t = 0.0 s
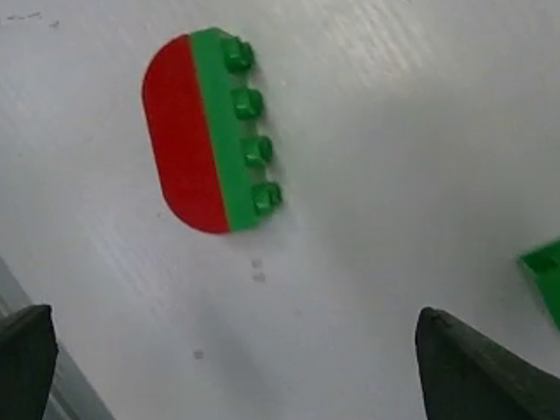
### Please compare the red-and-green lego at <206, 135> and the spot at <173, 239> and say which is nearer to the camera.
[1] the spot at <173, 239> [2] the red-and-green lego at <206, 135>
2

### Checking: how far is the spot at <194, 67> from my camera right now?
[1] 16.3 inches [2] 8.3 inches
2

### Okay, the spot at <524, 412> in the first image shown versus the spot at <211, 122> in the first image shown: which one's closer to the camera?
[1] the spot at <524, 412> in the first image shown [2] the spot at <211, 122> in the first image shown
1

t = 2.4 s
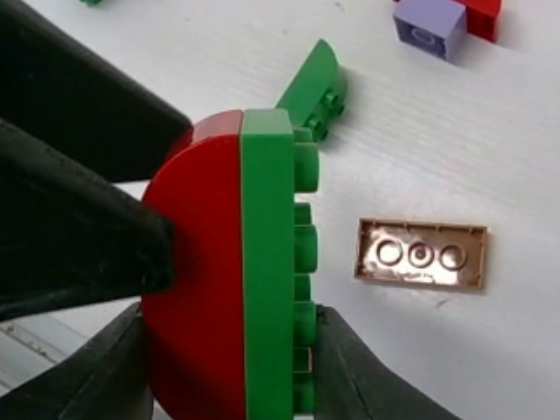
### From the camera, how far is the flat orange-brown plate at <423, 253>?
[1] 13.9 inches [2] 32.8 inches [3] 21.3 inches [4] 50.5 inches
1

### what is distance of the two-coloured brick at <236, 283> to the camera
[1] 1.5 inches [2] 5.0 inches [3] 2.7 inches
2

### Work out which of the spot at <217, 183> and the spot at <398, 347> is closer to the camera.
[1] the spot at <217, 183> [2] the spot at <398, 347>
1

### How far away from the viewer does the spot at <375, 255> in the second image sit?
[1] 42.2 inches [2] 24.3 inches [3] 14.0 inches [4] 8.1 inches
3

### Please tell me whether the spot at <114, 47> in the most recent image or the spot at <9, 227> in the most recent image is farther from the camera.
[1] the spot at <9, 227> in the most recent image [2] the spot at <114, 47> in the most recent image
2

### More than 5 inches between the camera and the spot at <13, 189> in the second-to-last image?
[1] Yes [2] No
1

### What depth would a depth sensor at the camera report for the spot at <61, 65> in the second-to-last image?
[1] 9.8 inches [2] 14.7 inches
1

